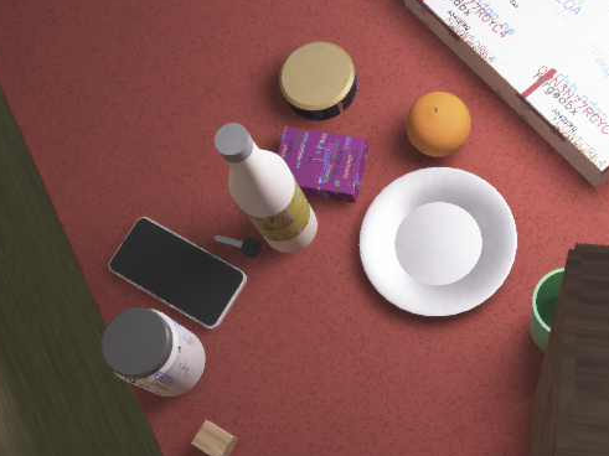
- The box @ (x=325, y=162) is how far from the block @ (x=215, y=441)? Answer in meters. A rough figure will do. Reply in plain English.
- Best guess: 0.31 m.
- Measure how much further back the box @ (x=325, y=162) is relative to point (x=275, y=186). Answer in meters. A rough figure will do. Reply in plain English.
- It's 0.14 m farther away.
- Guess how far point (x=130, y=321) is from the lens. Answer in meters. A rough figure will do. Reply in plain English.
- The depth is 0.88 m.
